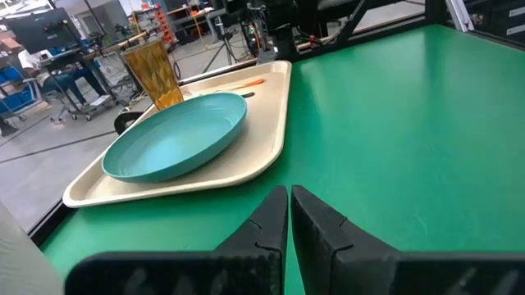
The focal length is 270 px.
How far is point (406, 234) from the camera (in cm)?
24.7
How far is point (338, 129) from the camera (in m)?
0.432
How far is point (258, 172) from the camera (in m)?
0.348
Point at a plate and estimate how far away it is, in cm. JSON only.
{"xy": [177, 134], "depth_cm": 56.1}
